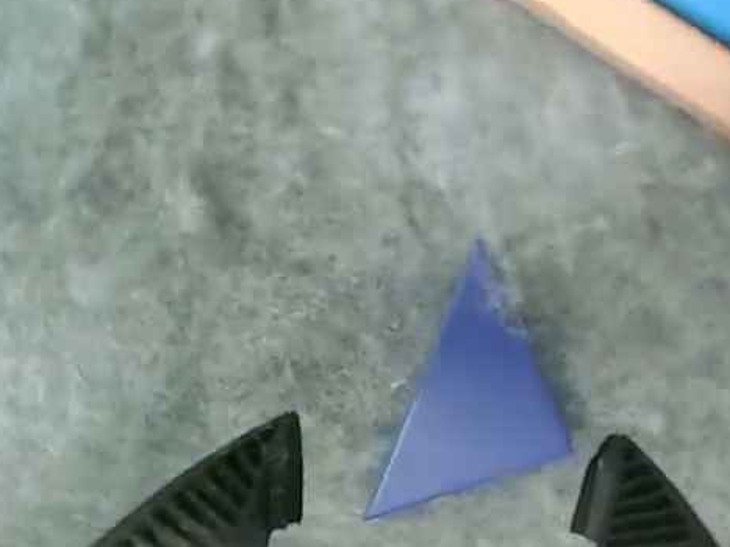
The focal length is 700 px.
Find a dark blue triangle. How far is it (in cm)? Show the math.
Pixel: (474, 397)
Opposite edges: (417, 376), (567, 434)
Size in the image = sqrt((567 - 417)^2 + (434 - 376)^2) = 161 px
Actual size: about 3.4 cm
Depth = focal length * actual size / size in the image = 700 * 3.4 / 161 = 14.8 cm
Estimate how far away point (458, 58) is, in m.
0.140
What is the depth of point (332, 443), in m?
0.165
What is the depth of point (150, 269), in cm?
16.5
